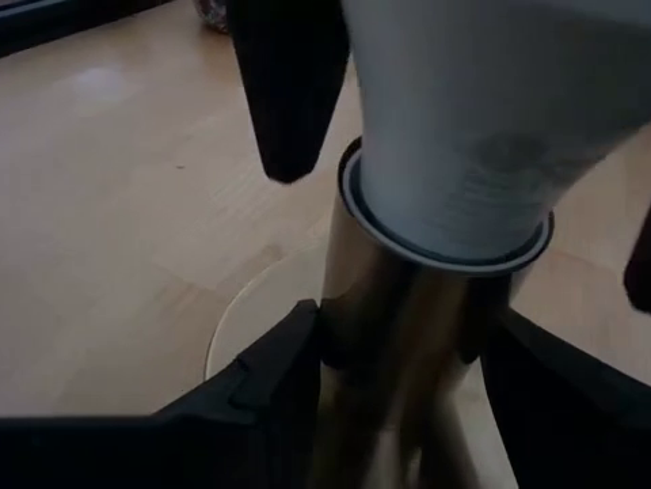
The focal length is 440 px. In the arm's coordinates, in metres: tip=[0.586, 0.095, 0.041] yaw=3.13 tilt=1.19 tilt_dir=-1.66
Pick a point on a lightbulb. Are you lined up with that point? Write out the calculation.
Lightbulb: at (492, 122)
Spot straight below the gripper: (381, 376)
Error right in the image ≈ -0.006 m, after correcting for the viewing angle (in raw pixels, the point is right of the landing spot)
Error up in the image ≈ -0.023 m, after correcting for the viewing angle (in raw pixels, the point is above the landing spot)
Image right, in the arm's axes = (cos(yaw), sin(yaw)) = (cos(3.13), sin(3.13)) = (-1.000, 0.012)
Image up, in the arm's axes = (-sin(yaw), cos(yaw)) = (-0.012, -1.000)
Move = error right · image right + error up · image up = -0.006 · (-1.000, 0.012) + (-0.023) · (-0.012, -1.000) = (0.006, 0.023) m
Target = tip + move = (0.586, 0.095) + (0.006, 0.023) = (0.592, 0.118) m
Distance to move = √(0.006² + 0.023²) = 0.024 m
Lined up (within 0.02 m)? 0.024 ≥ 0.02, so no
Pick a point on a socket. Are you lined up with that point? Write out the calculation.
Socket: at (391, 326)
Spot straight below the gripper: (381, 376)
Error right in the image ≈ -0.009 m, after correcting for the viewing angle (in raw pixels, the point is right of the landing spot)
Error up in the image ≈ -0.020 m, after correcting for the viewing angle (in raw pixels, the point is above the landing spot)
Image right, in the arm's axes = (cos(yaw), sin(yaw)) = (cos(3.13), sin(3.13)) = (-1.000, 0.012)
Image up, in the arm's axes = (-sin(yaw), cos(yaw)) = (-0.012, -1.000)
Move = error right · image right + error up · image up = -0.009 · (-1.000, 0.012) + (-0.020) · (-0.012, -1.000) = (0.009, 0.020) m
Target = tip + move = (0.586, 0.095) + (0.009, 0.020) = (0.595, 0.115) m
Distance to move = √(0.009² + 0.020²) = 0.022 m
Lined up (within 0.02 m)? 0.022 ≥ 0.02, so no
